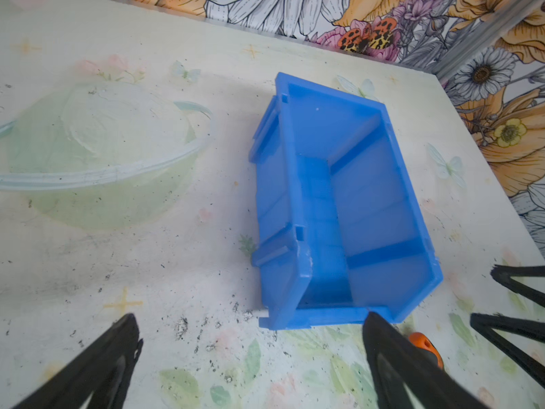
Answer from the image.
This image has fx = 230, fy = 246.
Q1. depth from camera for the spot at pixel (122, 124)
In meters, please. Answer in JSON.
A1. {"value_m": 0.277}

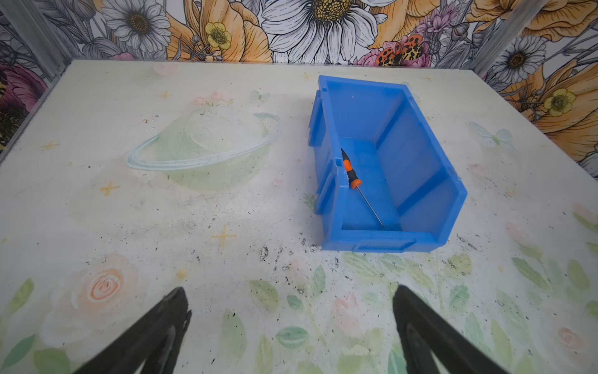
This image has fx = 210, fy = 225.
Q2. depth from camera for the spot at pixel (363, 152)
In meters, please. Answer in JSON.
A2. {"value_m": 0.418}

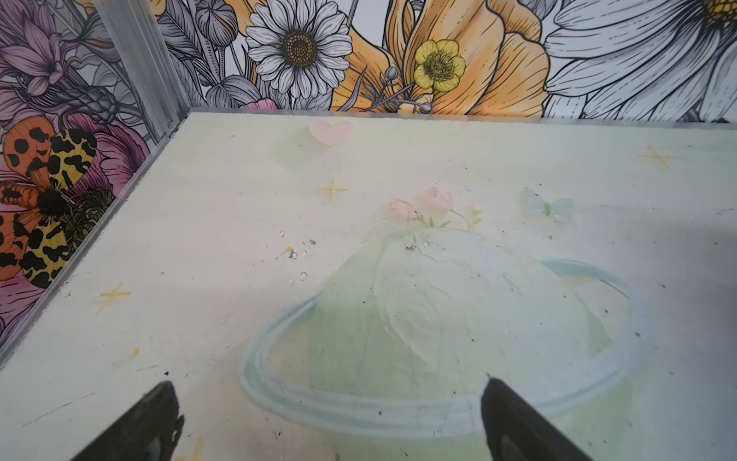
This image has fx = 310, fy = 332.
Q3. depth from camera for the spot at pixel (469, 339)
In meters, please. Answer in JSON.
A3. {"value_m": 0.221}

